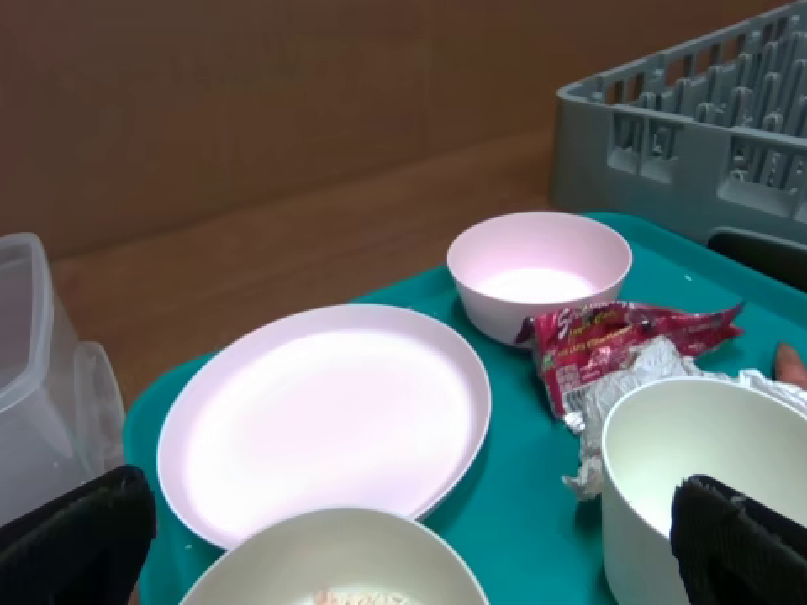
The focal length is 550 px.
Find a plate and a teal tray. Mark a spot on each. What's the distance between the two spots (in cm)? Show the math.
Plate: at (330, 417), depth: about 32.4 cm
Teal tray: at (511, 521), depth: about 26.2 cm
Offset in the image plane: about 10.4 cm
Depth offset = 32.4 - 26.2 = 6.2 cm
Straight-line distance = sqrt(offset in the image plane^2 + depth offset^2) = sqrt(10.4^2 + 6.2^2) = 12.1 cm
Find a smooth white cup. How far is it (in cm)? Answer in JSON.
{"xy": [538, 263], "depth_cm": 41.4}
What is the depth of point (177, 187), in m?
0.56
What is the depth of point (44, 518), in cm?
7.1
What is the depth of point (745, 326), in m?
0.35
